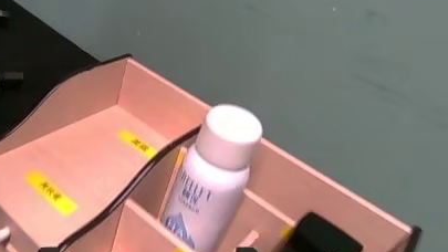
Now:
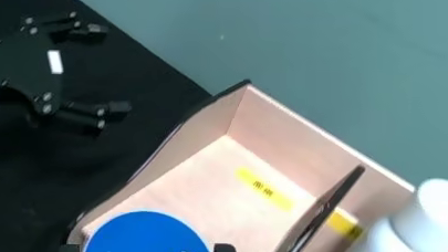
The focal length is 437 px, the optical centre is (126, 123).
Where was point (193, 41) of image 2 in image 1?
[115, 38]
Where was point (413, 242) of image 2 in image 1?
[207, 155]
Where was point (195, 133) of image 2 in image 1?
[78, 97]
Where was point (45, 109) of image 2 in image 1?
out of view
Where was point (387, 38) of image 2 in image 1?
[262, 23]
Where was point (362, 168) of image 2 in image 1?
hidden
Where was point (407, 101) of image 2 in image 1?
[283, 77]
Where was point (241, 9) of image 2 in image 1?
[151, 6]
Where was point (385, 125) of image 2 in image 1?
[269, 101]
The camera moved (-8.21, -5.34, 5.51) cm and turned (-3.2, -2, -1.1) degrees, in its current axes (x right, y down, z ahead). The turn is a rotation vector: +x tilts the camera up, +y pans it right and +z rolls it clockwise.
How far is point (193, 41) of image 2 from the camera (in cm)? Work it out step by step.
In image 1: (115, 38)
Lens distortion: small
With the camera's turn undone = (115, 38) rotated by (3.2, 2, 1.1) degrees = (132, 12)
Parallax in x = 132 - 193 = -61 px
Pixels from centre = 132 - 126 = 6 px
Depth = (focal length * move right - pixels from centre * move ahead) / parallax = (437 * (-8.21) - 6 * 5.51) / (-61) = (-3587.77 - 33.06) / (-61) = -3620.83 / (-61) = 59.4 cm
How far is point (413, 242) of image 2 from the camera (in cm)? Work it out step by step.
In image 1: (207, 155)
Lens distortion: small
With the camera's turn undone = (207, 155) rotated by (3.2, 2, 1.1) degrees = (222, 132)
Parallax in x = 222 - 413 = -191 px
Pixels from centre = 222 - 126 = 96 px
Depth = (focal length * move right - pixels from centre * move ahead) / parallax = (437 * (-8.21) - 96 * 5.51) / (-191) = (-3587.77 - 528.96) / (-191) = -4116.73 / (-191) = 21.6 cm
